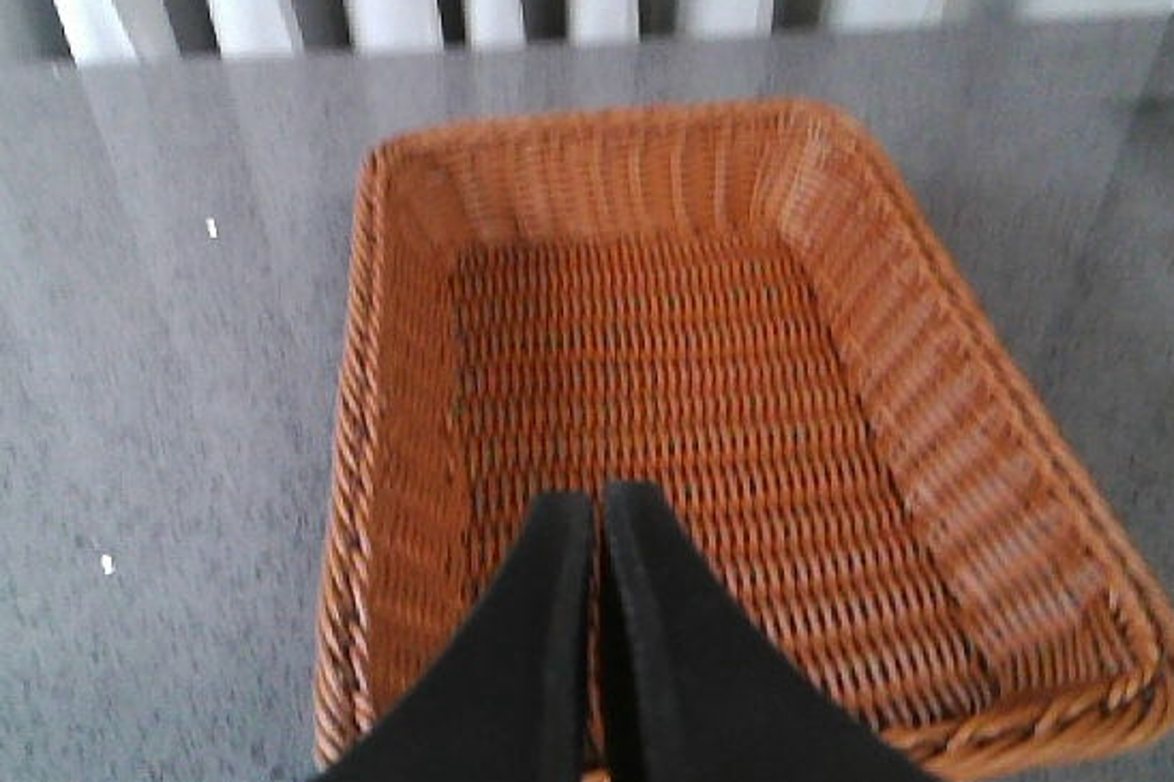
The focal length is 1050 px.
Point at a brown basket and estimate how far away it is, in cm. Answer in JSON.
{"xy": [705, 301], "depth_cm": 48.5}
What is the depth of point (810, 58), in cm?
70.0
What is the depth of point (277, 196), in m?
0.57
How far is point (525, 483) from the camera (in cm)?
40.5
